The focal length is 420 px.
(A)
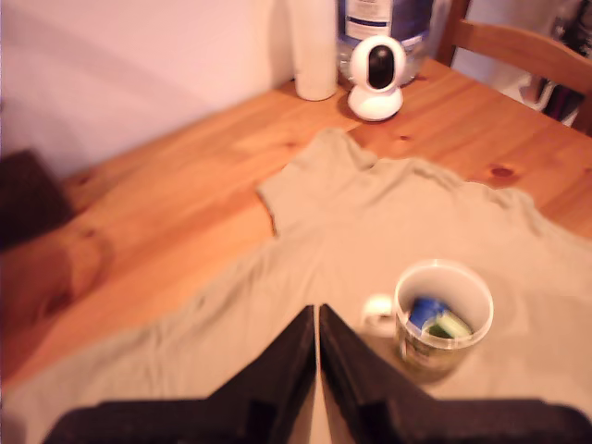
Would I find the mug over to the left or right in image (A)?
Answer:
right
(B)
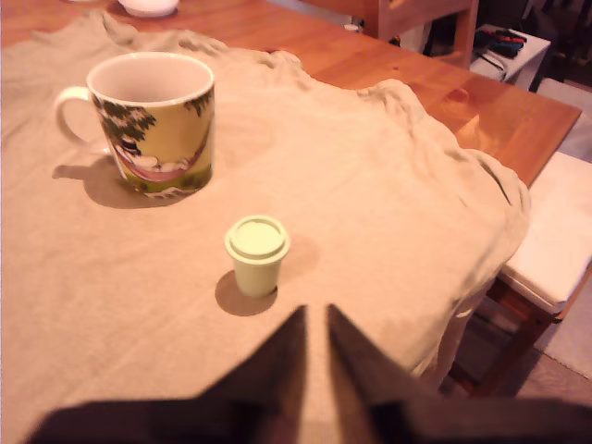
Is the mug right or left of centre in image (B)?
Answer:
left
